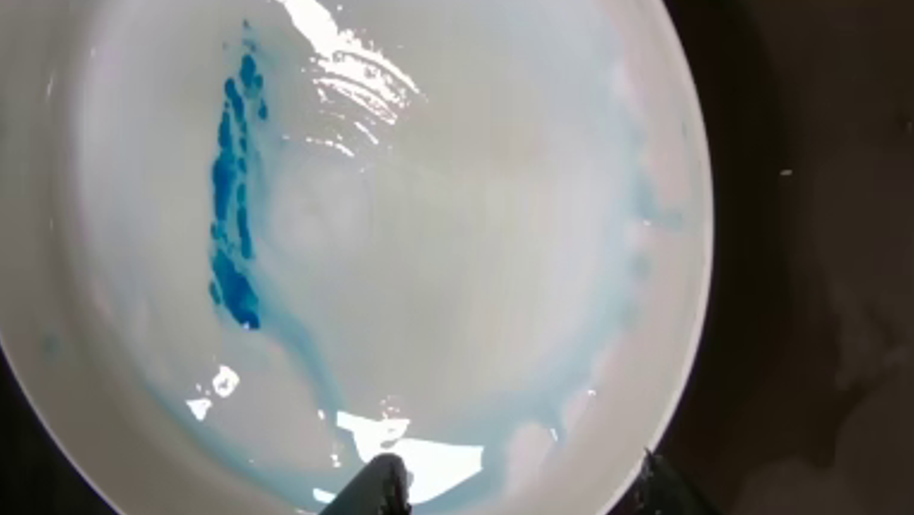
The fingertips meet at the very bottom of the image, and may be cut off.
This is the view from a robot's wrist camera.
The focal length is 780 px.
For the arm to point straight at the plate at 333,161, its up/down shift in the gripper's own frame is 0.004 m up.
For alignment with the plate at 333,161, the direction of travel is left.
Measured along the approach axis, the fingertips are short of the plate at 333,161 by 0.099 m.
